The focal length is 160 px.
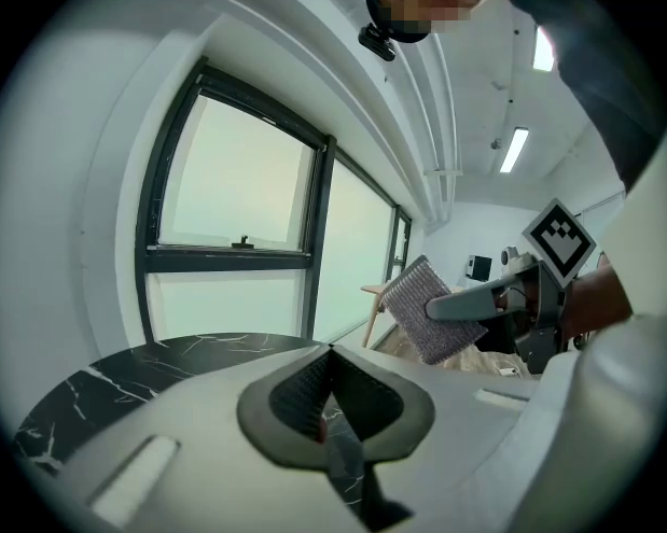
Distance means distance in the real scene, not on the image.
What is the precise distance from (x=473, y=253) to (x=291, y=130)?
4.035 metres

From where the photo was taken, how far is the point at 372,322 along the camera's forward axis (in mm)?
1181

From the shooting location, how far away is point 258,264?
78.8 cm

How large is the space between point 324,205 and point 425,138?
1.044 metres

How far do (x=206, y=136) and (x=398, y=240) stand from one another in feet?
9.103

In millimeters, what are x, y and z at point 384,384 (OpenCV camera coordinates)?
(23, 53, 62)

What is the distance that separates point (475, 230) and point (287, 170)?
4020 mm

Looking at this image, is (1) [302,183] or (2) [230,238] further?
(1) [302,183]

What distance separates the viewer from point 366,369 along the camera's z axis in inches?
2.92

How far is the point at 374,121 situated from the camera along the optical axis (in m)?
0.943

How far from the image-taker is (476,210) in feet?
9.487

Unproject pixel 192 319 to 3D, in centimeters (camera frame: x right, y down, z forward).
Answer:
(-65.8, 24.8, 59.5)

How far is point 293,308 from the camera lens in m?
1.108

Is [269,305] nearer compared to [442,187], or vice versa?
[269,305]

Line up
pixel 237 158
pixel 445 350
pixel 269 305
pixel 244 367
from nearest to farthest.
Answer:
pixel 244 367, pixel 445 350, pixel 237 158, pixel 269 305

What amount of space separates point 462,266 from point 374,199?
2.826 metres

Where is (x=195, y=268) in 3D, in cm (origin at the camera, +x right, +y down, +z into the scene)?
(-56.7, 0.9, 54.9)

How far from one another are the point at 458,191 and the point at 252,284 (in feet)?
14.649

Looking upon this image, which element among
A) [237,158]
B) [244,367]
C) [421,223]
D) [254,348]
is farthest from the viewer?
[421,223]

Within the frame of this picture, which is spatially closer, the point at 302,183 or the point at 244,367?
the point at 244,367

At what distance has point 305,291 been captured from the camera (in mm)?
1098

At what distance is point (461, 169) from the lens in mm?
1334

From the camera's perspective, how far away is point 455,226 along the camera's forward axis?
3.158 metres
